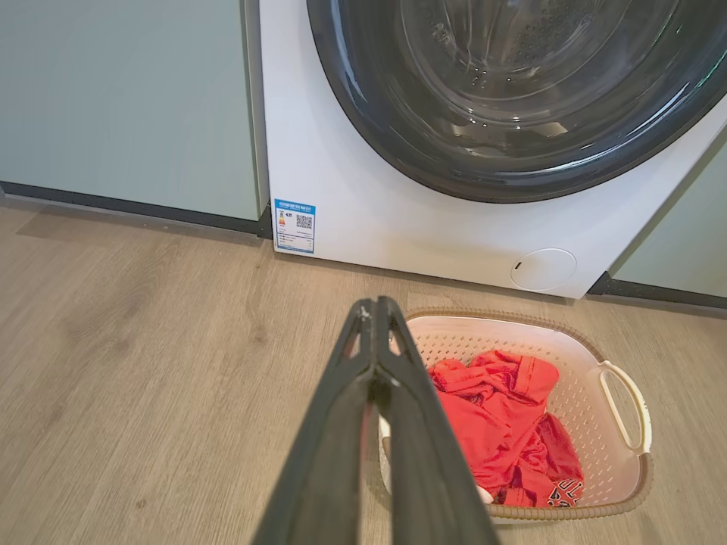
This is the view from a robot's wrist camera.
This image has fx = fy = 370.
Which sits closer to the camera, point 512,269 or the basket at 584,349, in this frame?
The nearer one is the basket at 584,349.
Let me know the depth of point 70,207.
The depth is 0.759 m.
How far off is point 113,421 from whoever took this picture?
I'd estimate 0.494 m.
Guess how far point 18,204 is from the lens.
I'd estimate 0.752 m.
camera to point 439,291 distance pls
Somewhere near 0.714 m.
